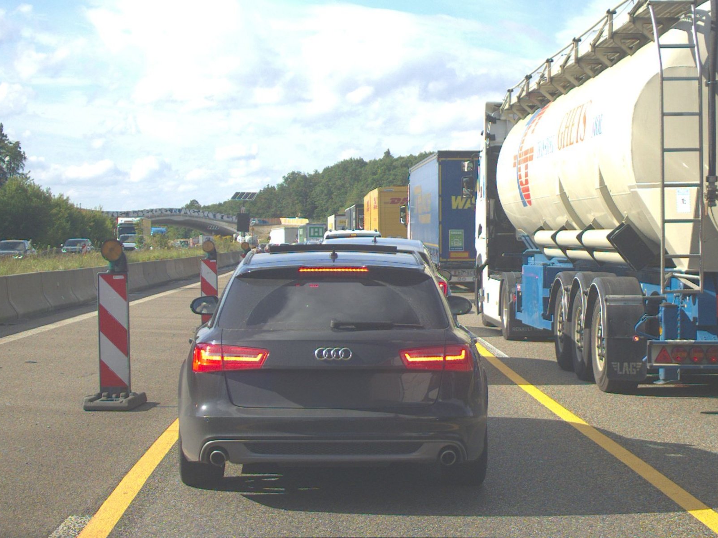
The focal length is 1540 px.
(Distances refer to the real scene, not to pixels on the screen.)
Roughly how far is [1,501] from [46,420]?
4018 millimetres

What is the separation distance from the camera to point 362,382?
8506 millimetres

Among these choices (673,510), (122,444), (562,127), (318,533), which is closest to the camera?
(318,533)

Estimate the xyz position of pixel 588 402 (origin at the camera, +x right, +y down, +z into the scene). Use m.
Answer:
(2.17, 1.26, 14.55)

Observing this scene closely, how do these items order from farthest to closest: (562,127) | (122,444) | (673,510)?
(562,127) → (122,444) → (673,510)

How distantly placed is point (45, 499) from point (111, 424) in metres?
3.70

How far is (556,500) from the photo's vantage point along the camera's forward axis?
9.09m

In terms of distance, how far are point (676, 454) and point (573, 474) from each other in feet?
4.26

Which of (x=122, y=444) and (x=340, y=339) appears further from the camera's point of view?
(x=122, y=444)

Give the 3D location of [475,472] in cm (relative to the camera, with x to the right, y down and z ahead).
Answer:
(69, 119, 904)

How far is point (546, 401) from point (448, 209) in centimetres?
2816

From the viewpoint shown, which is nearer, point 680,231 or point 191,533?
point 191,533

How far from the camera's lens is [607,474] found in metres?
10.2

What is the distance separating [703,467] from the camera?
10426 millimetres

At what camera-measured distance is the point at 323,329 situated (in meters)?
8.51

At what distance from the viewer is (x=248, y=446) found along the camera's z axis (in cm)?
845

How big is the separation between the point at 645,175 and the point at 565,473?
14.4 feet

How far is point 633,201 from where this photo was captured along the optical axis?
1489 centimetres

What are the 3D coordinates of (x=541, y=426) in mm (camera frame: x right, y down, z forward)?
(1504, 1291, 12687)

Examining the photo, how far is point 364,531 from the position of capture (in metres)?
8.10

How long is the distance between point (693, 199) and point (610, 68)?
523cm

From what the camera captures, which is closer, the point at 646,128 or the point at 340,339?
the point at 340,339

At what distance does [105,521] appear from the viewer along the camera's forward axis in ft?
27.5
